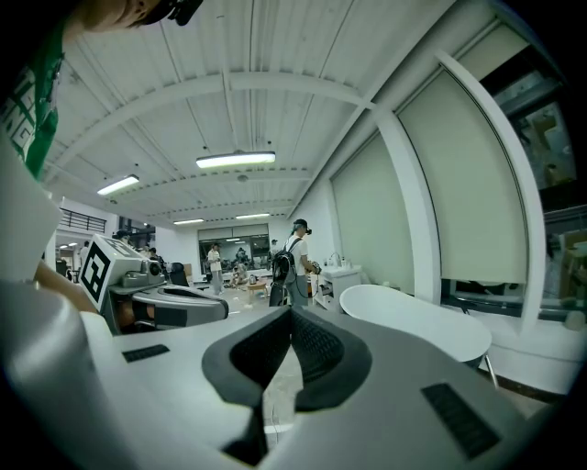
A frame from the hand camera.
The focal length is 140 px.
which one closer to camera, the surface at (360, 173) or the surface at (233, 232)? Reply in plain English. The surface at (360, 173), by the look of it.
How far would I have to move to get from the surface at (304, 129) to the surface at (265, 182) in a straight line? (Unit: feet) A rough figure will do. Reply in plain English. About 6 feet apart.
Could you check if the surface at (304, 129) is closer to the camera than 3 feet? nope
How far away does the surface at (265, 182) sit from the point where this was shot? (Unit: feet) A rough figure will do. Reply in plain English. It's 11 feet away.
